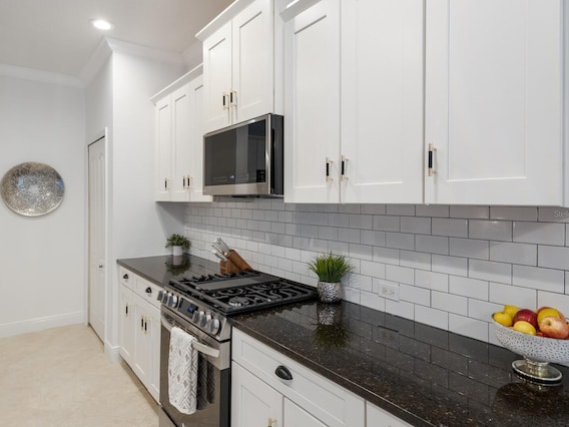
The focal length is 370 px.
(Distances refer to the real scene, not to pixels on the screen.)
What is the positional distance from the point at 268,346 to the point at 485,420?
2.53 feet

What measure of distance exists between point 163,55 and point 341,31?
2.61 meters

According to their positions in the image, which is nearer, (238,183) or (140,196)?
(238,183)

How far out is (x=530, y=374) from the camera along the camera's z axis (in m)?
1.18

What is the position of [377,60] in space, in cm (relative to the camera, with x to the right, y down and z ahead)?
(36, -59, 144)

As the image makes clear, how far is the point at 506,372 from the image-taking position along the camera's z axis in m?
1.21

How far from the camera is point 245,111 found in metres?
2.11

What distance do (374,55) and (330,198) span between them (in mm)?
599

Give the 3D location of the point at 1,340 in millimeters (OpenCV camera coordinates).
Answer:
(-3064, 1372, 3889)

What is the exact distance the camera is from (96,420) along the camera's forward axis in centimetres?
252

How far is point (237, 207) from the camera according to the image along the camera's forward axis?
9.71 ft

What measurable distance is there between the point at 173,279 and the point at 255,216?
73 centimetres

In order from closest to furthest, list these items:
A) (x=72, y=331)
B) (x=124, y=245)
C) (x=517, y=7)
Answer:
1. (x=517, y=7)
2. (x=124, y=245)
3. (x=72, y=331)

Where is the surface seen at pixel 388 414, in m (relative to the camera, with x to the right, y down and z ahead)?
(0.29, 0.56, 1.04)

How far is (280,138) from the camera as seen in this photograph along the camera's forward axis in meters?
1.90

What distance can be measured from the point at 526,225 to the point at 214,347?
138 cm

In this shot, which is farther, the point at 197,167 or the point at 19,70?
the point at 19,70

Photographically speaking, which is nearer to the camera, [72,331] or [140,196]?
[140,196]

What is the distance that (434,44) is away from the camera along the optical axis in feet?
4.08

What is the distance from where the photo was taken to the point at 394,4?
1.36 meters

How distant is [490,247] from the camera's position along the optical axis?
143cm

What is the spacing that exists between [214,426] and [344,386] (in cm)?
90

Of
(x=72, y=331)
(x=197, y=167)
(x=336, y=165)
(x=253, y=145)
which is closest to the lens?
(x=336, y=165)
